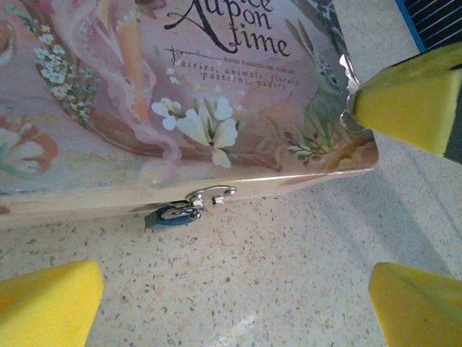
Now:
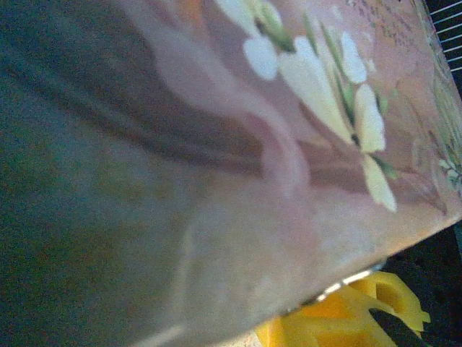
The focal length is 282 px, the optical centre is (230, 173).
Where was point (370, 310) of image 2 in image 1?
on the gripper
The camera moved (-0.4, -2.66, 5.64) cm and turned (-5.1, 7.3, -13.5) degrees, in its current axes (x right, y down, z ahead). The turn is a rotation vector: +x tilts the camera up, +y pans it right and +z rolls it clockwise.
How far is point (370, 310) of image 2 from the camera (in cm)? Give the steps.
In image 1: it moves with the camera, so can't triangulate
Estimated depth ≈ 6.1 cm
